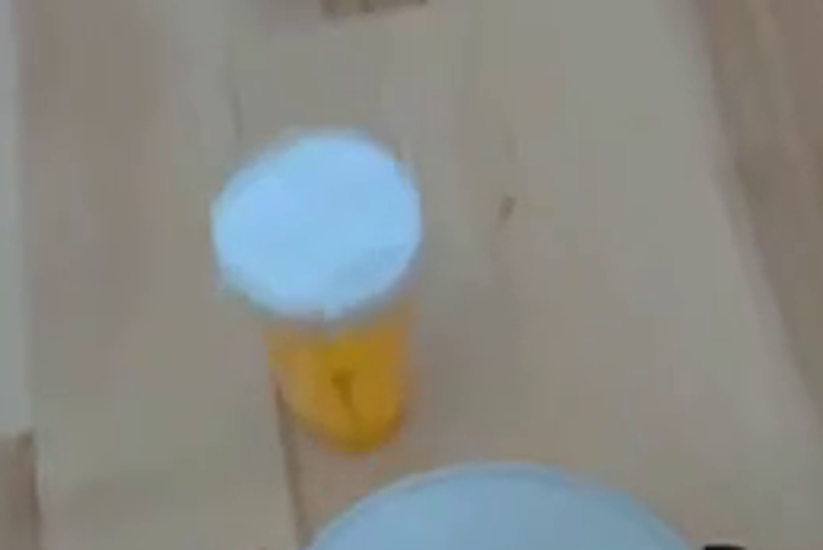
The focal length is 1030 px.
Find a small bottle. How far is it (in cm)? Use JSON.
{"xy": [316, 211], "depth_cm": 12.8}
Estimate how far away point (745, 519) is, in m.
0.175
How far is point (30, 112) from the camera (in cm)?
20.8
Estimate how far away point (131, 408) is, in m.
0.186
